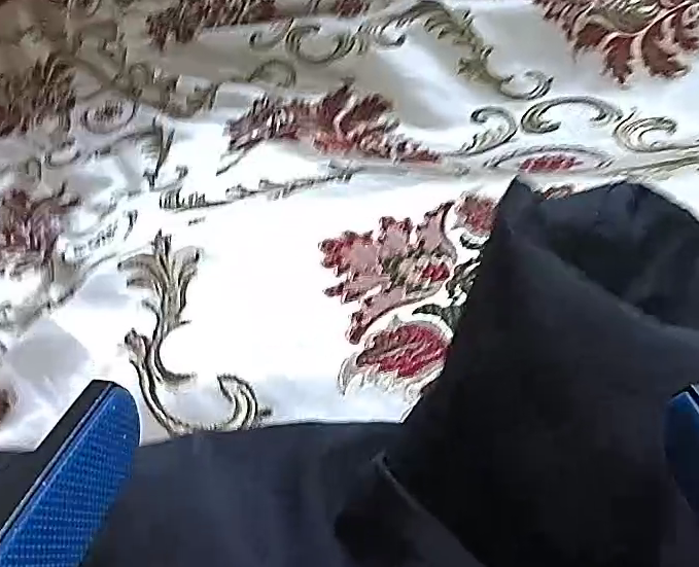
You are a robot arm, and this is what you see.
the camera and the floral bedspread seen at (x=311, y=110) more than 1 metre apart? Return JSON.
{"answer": false}
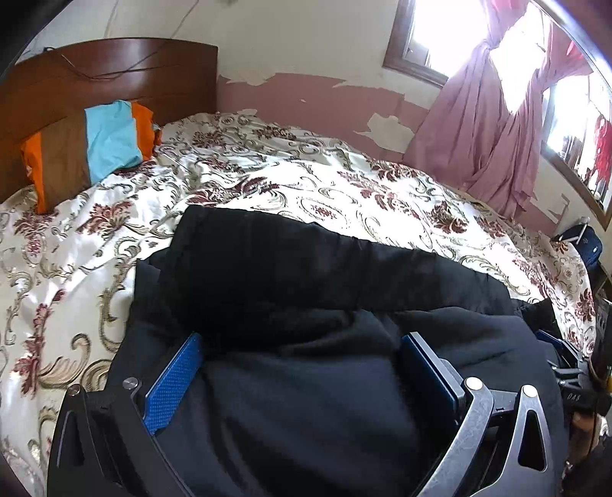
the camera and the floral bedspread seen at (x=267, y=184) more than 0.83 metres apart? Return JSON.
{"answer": false}
